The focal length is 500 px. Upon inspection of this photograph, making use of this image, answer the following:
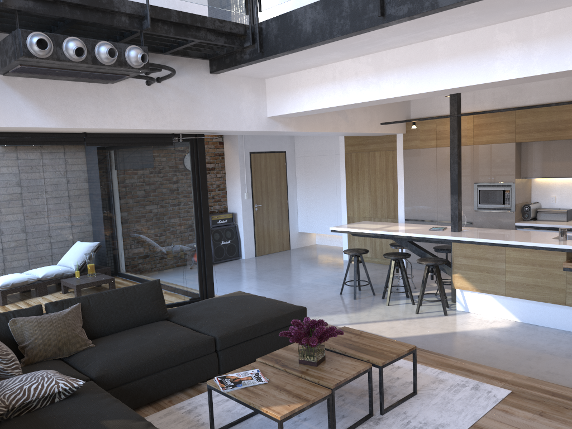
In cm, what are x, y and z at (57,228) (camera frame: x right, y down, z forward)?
(-247, 7, 536)

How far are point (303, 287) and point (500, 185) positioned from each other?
3.21m

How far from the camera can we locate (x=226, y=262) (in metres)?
9.70

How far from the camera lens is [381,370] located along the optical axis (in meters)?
3.14

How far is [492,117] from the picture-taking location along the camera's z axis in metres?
7.06

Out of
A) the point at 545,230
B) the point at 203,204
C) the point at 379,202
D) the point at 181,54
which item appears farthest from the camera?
the point at 379,202

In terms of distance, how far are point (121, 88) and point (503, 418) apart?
13.7ft

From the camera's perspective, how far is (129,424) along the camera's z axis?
249 cm

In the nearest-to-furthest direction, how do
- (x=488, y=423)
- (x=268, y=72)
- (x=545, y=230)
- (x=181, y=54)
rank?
(x=488, y=423)
(x=181, y=54)
(x=268, y=72)
(x=545, y=230)

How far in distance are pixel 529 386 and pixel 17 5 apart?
4476 millimetres

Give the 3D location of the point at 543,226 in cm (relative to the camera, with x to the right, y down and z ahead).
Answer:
(349, 6, 673)

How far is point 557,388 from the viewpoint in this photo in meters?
3.44

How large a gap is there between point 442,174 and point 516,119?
1331 millimetres

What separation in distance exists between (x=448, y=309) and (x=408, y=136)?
3.22 metres

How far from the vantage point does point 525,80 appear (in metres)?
4.04

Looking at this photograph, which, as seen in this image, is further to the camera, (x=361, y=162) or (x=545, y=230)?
(x=361, y=162)

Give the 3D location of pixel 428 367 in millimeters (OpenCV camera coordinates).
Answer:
(1113, 1136, 3877)

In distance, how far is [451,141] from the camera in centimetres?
605

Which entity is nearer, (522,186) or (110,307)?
(110,307)

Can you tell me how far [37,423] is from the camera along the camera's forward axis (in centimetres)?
254

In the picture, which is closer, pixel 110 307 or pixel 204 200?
pixel 110 307

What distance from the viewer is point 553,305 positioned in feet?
16.9

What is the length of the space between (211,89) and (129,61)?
1510mm
